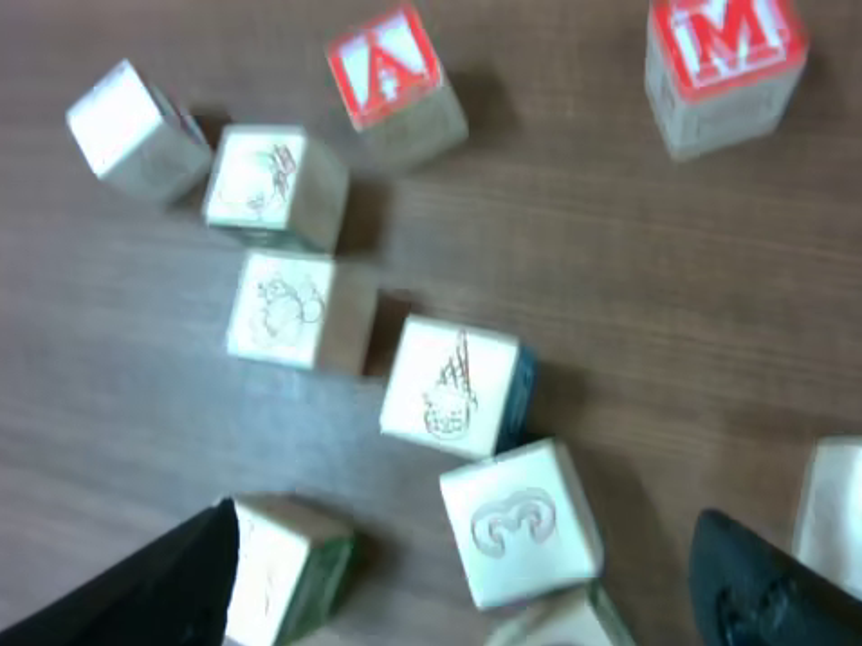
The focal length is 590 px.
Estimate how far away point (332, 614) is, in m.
0.172
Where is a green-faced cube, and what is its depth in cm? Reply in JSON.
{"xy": [298, 544], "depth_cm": 14.7}
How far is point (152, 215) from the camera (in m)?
0.224
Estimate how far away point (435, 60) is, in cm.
17.1
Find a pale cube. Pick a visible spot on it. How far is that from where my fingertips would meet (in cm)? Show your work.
Where the fingertips would meet: at (462, 538), depth ≈ 9.5 cm
Pale cube: at (531, 549), depth ≈ 13.5 cm
Forward = object depth − fingertip depth = 13.5 − 9.5 = 4.0 cm
Right of the fingertips ≈ 1.6 cm
Down from the fingertips ≈ 1.7 cm
Distance = √(forward² + right² + down²) = √(4.0² + 1.6² + 1.7²) = 4.6 cm
